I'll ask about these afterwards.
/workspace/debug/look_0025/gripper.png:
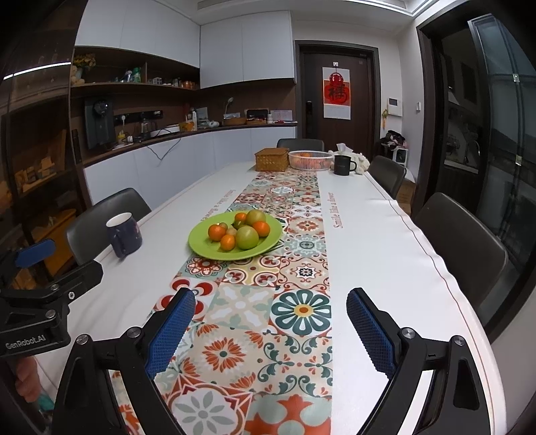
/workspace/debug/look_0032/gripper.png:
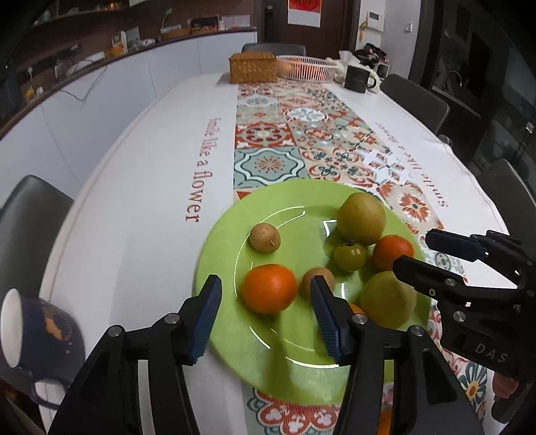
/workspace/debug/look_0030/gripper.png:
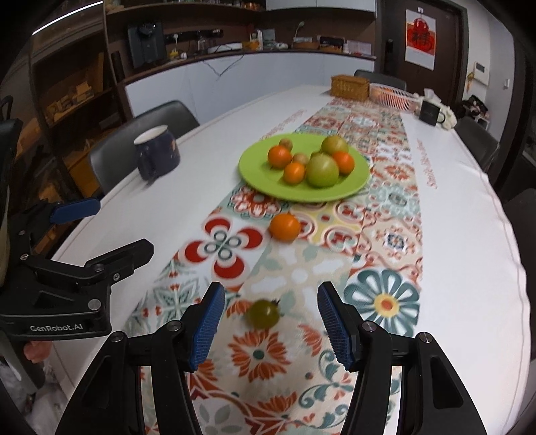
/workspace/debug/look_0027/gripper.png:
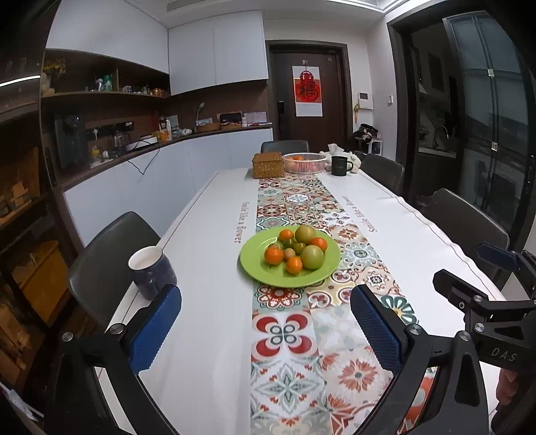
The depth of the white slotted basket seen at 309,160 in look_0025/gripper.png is 101.3 cm.
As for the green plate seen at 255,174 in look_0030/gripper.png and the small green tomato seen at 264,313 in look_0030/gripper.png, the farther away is the green plate.
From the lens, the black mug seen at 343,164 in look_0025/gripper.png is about 93.6 cm away.
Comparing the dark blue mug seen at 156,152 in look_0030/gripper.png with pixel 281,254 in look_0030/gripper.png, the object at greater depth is the dark blue mug seen at 156,152 in look_0030/gripper.png.
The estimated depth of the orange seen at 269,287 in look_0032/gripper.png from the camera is 13.6 cm.
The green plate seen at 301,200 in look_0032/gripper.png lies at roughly 21.4 cm from the camera.
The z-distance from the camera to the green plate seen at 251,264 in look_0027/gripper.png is 42.1 cm.
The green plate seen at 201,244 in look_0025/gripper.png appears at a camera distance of 44.1 cm.
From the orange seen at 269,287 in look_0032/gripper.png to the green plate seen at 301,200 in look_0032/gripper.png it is 11.0 cm.
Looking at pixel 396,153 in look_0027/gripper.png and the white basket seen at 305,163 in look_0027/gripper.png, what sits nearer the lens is the white basket seen at 305,163 in look_0027/gripper.png.
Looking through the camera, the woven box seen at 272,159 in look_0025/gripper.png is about 101.2 cm away.
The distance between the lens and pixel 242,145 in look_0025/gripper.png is 202.3 cm.
